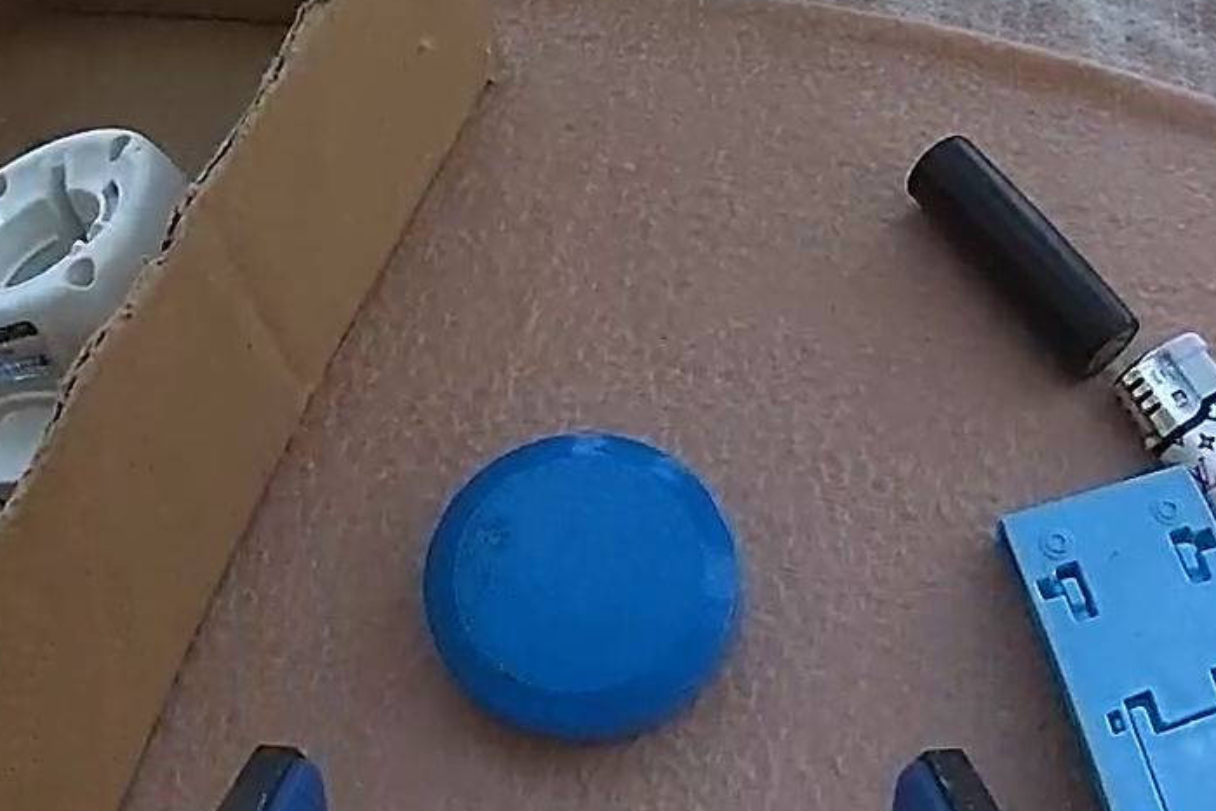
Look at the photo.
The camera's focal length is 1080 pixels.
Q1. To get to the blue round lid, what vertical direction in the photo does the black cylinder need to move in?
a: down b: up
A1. a

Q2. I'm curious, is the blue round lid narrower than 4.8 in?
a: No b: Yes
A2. b

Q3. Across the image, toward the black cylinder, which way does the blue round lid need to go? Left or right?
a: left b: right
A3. b

